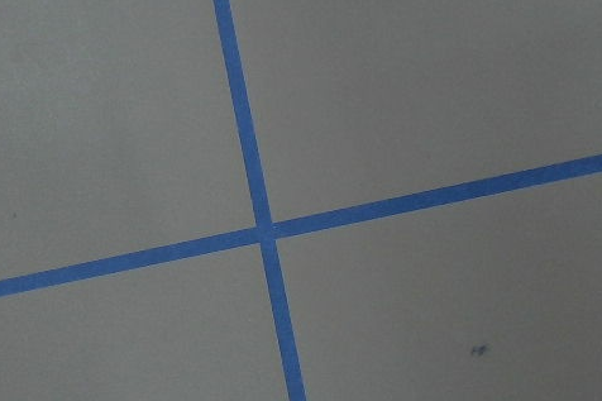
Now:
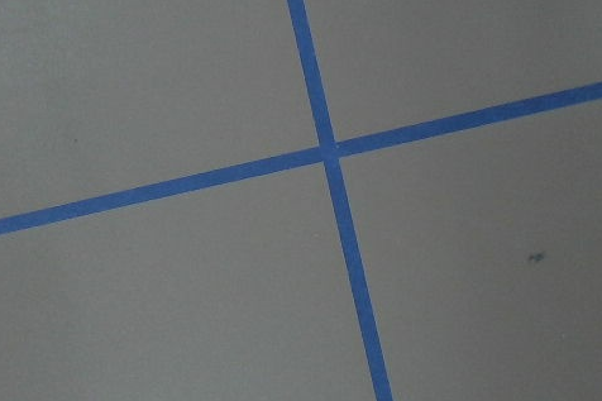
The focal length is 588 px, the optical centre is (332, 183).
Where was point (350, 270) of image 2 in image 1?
[285, 358]
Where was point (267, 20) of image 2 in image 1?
[207, 98]
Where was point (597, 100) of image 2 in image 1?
[543, 184]
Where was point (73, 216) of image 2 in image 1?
[7, 294]
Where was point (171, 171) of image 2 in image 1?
[106, 249]
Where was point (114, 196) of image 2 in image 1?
[48, 274]
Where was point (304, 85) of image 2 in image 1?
[242, 164]
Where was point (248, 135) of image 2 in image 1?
[184, 214]
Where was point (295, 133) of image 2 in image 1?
[231, 213]
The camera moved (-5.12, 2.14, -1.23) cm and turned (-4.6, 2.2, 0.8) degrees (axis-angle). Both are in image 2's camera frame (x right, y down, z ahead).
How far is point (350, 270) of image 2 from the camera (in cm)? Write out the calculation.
In image 1: (285, 358)
Lens distortion: small
With the camera's turn undone = (285, 358) rotated by (4.6, -2.2, -0.8) degrees = (265, 309)
Shift in x = 265 − 350 = -85 px
Pixels from centre = 265 − 332 = -67 px
Depth = (focal length × move right − pixels from centre × move ahead) / shift = (588 × (-5.12) − (-67) × (-1.23)) / (-85) = (-3010.56 − 82.41) / (-85) = -3092.97 / (-85) = 36.4 cm
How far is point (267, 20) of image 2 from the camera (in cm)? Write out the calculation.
In image 1: (207, 98)
Lens distortion: small
With the camera's turn undone = (207, 98) rotated by (4.6, -2.2, -0.8) degrees = (180, 50)
Shift in x = 180 − 267 = -87 px
Pixels from centre = 180 − 332 = -152 px
Depth = (focal length × move right − pixels from centre × move ahead) / shift = (588 × (-5.12) − (-152) × (-1.23)) / (-87) = (-3010.56 − 186.96) / (-87) = -3197.52 / (-87) = 36.8 cm
